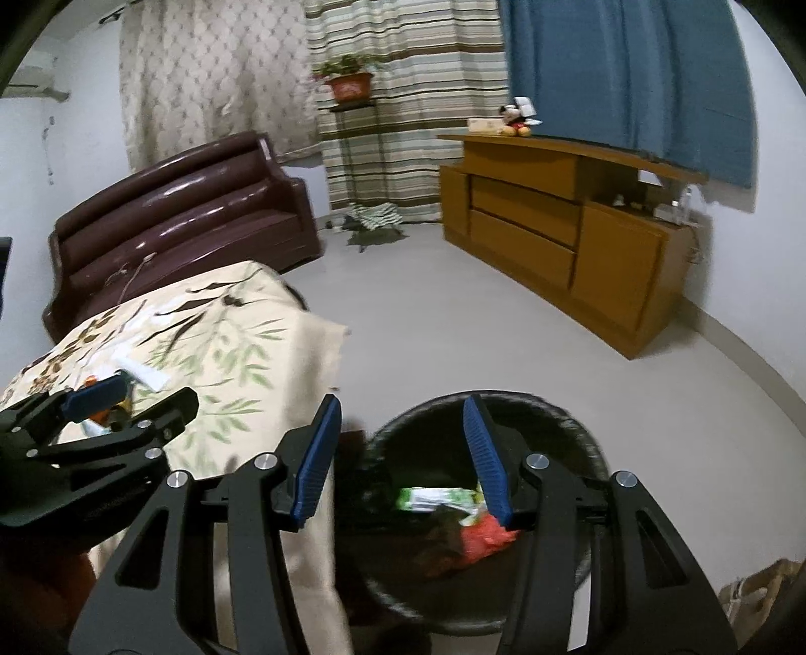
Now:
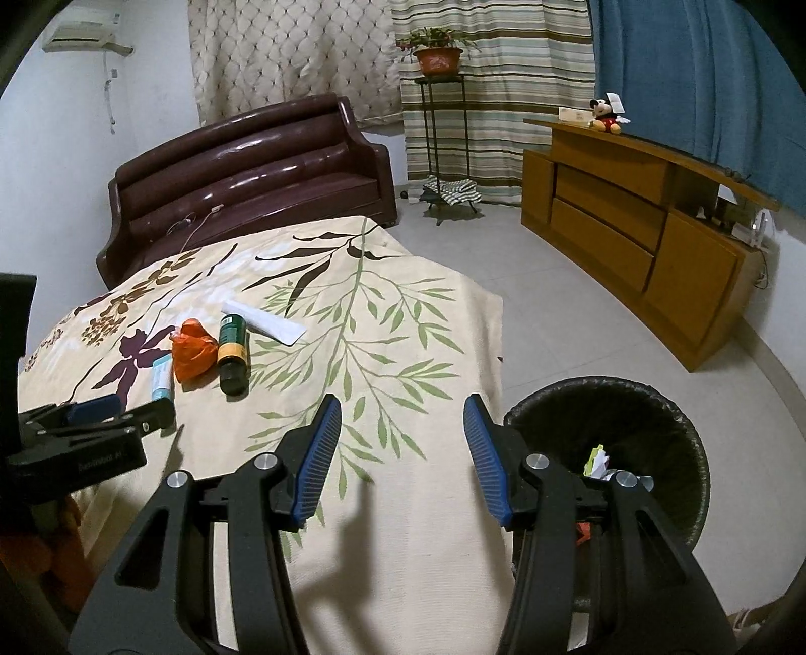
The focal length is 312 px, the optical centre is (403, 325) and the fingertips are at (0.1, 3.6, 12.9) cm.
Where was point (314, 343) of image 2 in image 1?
[173, 389]
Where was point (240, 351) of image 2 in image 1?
[122, 401]
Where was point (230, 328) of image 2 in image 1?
[118, 382]
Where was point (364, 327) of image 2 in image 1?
[208, 372]
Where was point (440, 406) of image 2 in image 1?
[240, 438]
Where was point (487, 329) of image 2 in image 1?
[319, 362]
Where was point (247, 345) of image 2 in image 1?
[129, 395]
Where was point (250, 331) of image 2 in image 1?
[134, 383]
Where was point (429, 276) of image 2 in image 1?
[268, 319]
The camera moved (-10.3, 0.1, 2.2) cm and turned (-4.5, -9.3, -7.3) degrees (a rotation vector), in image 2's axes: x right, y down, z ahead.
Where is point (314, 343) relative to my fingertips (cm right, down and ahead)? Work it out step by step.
Same point in image 1: (173, 389)
Lens distortion: too large to triangulate
Depth by eye ~ 22.4 cm
Right of the camera ~ -6.6 cm
Down from the camera ~ 1.3 cm
Offset = (right, down, depth) - fingertips = (-6.6, 1.3, 22.4) - (0.1, 3.6, 12.9) = (-6.7, -2.3, 9.5) cm
Between the fingers? no
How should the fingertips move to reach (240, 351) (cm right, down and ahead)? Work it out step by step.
Same point in image 1: (122, 401)
Lens distortion: too large to triangulate
Depth by eye ~ 20.3 cm
Right of the camera ~ -11.8 cm
Down from the camera ~ 1.9 cm
Offset = (right, down, depth) - fingertips = (-11.8, 1.9, 20.3) - (0.1, 3.6, 12.9) = (-11.9, -1.7, 7.4) cm
Between the fingers? no
